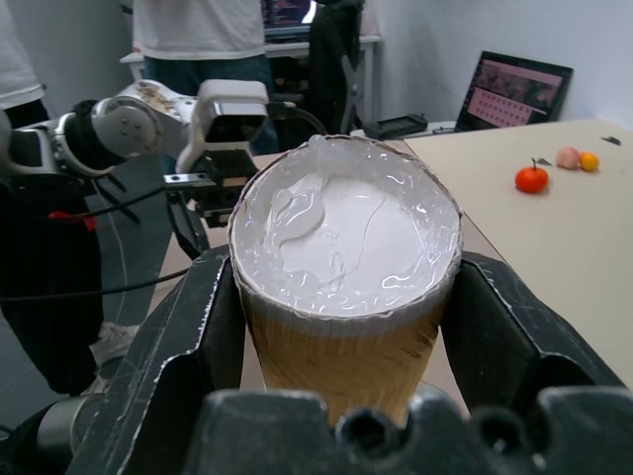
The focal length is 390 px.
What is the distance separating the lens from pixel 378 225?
9.0cm

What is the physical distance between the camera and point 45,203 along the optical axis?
392 mm

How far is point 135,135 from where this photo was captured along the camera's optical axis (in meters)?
0.349

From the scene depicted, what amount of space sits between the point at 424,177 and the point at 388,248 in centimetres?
2.3

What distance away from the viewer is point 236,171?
305 mm

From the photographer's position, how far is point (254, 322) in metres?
0.085

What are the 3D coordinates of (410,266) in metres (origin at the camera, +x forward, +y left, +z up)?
(0.082, -0.021, -0.006)

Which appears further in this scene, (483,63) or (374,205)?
(483,63)

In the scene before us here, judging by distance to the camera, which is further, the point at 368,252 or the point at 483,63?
the point at 483,63

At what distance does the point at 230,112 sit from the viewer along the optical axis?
0.258 meters

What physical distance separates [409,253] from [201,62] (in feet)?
3.432

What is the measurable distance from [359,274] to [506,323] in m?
0.029

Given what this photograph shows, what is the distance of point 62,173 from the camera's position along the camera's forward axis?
1.226ft

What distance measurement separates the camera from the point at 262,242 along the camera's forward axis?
0.279ft

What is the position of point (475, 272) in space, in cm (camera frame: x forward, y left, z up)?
(8.3, -3.5, -0.8)

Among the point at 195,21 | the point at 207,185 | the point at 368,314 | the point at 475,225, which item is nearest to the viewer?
the point at 368,314

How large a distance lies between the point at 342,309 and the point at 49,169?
0.396 m

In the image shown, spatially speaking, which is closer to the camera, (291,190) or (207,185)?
(291,190)

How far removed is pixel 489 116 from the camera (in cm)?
105.4

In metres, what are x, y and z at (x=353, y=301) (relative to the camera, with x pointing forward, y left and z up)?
(0.076, -0.008, -0.012)

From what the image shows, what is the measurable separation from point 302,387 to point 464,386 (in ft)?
0.117

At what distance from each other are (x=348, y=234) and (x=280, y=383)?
0.040 metres

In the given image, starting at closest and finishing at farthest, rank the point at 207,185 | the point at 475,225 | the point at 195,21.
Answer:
the point at 207,185, the point at 475,225, the point at 195,21
